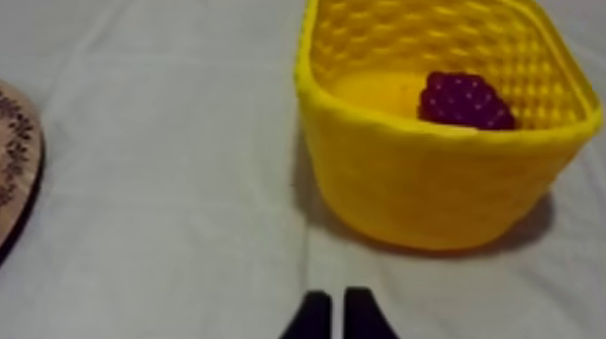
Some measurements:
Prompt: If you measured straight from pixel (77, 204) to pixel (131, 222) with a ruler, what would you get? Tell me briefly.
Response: In the real scene, pixel (77, 204) and pixel (131, 222) are separated by 49 mm, point to point.

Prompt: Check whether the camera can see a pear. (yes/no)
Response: No

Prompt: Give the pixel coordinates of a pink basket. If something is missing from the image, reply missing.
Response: missing

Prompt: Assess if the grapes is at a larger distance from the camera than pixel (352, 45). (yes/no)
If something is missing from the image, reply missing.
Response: No

